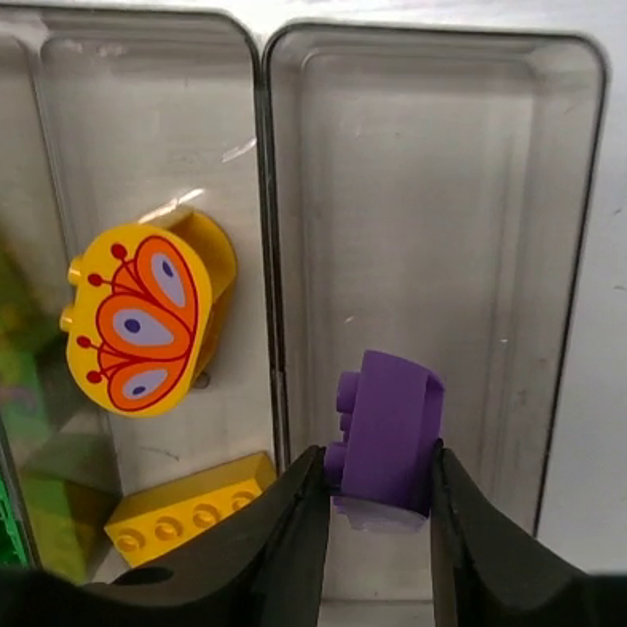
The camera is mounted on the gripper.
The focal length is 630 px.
[request] Would pulling the yellow brick at column 157, row 519 toward the purple lego at column 386, row 402 mean dragging it to the left in the image?
[reply] no
[request] Would turning the camera to the right make the yellow brick at column 157, row 519 drift toward the edge of the frame?
[reply] yes
[request] If the two objects were slid sideways until they lined up along the camera's line of sight, which would be blocked from view, the purple lego at column 386, row 402 or the yellow brick at column 157, row 519?
[reply] the yellow brick
